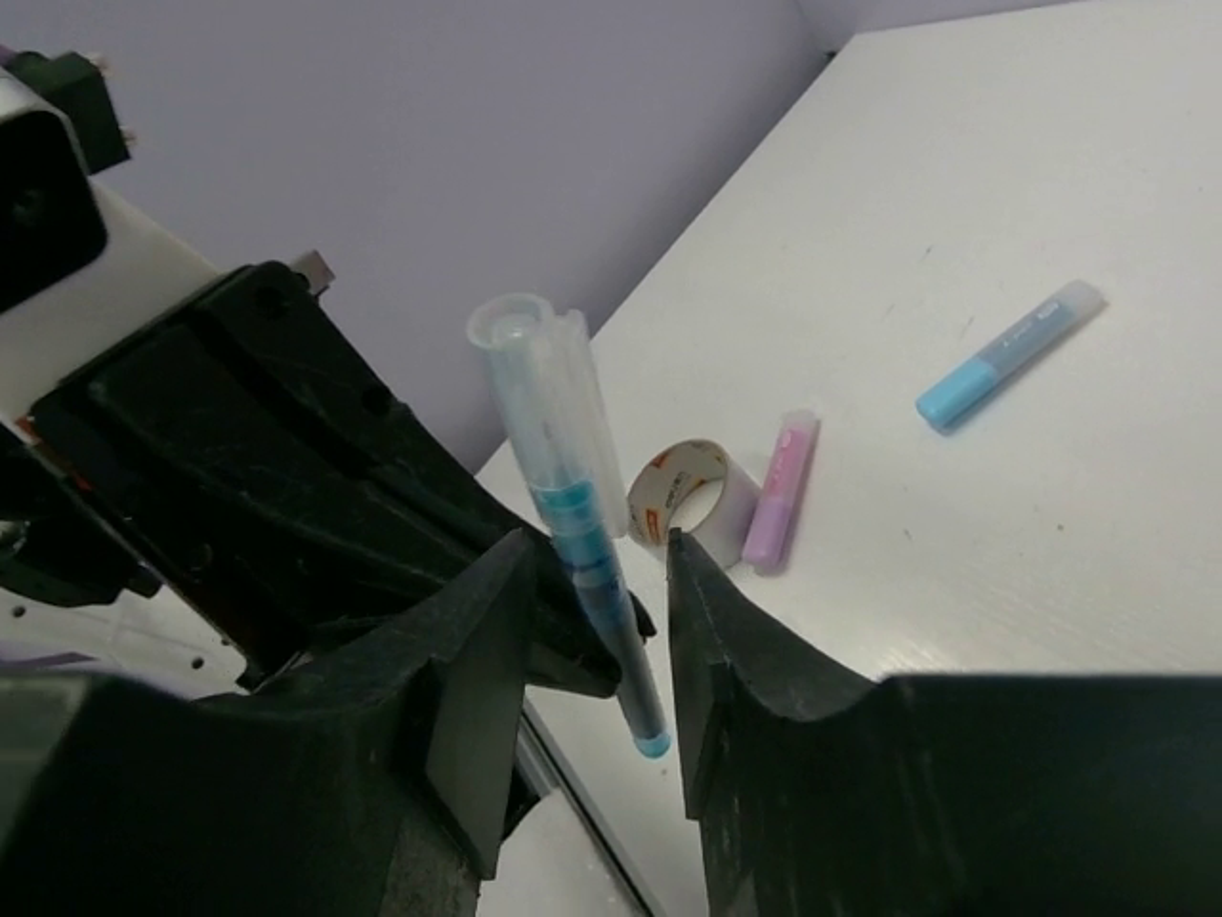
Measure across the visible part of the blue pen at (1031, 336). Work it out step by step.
Physical size ≈ 12.0 cm
Endpoints: (926, 419), (1093, 288)
Apparent size = √((1093 - 926)² + (419 - 288)²) = 212 px
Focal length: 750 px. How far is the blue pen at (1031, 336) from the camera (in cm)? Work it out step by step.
Depth = focal length · physical size / apparent size = 750 · 12.0 / 212 = 42.5 cm
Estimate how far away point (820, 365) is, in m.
0.54
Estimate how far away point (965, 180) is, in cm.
55.8
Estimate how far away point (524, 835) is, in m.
0.46
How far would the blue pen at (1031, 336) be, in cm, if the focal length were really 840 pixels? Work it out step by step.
Depth = focal length · physical size / apparent size = 840 · 12.0 / 212 = 47.5 cm
